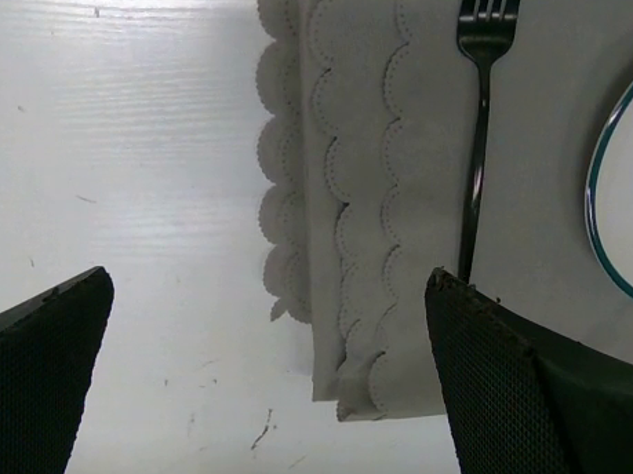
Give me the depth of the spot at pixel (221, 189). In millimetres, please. Approximately 292 millimetres.
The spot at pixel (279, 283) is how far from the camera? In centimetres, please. Approximately 31.9 centimetres.
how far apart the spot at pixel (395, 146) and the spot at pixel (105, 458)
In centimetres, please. Approximately 30.1 centimetres.
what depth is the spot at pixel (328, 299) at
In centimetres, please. Approximately 30.4 centimetres.
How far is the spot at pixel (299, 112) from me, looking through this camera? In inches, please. Approximately 10.7 inches.
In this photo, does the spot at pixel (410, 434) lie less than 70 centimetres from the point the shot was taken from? Yes.
